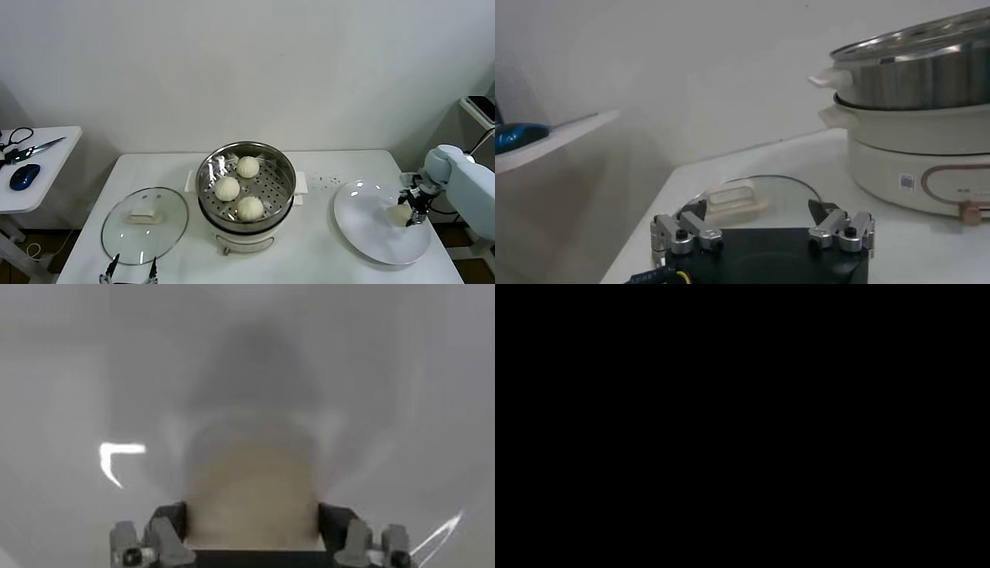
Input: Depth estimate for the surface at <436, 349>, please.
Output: ~241 mm
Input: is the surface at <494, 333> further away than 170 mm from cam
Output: Yes
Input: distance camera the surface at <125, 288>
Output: ~215 mm
